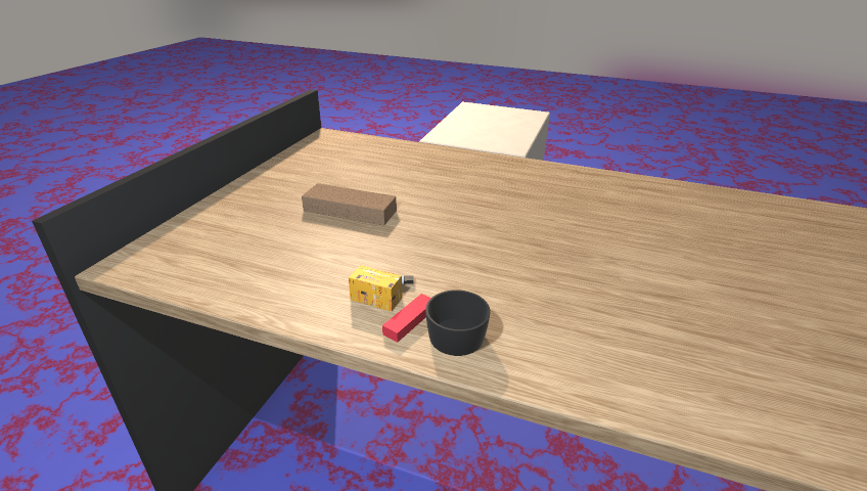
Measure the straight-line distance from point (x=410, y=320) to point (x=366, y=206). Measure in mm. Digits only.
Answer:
328
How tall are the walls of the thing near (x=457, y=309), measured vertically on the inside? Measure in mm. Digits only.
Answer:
47
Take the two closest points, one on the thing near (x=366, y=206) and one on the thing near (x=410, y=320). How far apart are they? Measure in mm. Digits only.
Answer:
246
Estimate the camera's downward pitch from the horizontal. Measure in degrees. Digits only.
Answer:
32
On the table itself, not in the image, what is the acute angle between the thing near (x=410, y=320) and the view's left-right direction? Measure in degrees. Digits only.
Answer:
54
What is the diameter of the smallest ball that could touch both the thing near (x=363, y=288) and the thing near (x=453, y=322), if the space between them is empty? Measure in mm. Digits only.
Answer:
65
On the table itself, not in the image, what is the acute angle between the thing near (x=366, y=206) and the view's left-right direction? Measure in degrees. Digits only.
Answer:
18
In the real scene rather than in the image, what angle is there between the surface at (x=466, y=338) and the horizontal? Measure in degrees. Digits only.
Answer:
85
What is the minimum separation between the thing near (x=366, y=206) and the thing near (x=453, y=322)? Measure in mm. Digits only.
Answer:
292
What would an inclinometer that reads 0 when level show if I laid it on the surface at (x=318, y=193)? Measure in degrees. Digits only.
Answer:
2
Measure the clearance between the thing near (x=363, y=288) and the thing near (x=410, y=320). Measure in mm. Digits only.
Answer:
22
